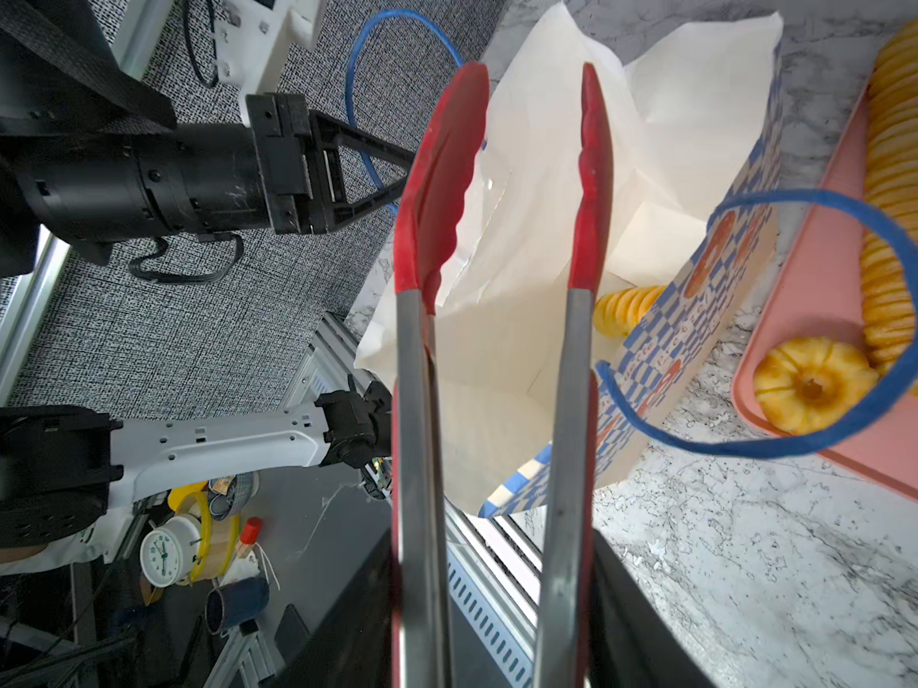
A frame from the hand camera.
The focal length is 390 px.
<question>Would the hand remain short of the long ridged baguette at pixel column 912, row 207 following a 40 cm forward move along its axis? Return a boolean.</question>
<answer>False</answer>
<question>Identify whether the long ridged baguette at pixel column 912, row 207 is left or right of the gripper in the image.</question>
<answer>Right</answer>
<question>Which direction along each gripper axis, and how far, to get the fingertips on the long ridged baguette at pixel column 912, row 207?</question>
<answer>35.5 cm right / 2.9 cm up / 26.6 cm forward</answer>
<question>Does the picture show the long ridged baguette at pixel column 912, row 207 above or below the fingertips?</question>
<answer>Above</answer>
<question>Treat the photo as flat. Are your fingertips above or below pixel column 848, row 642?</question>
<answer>Above</answer>
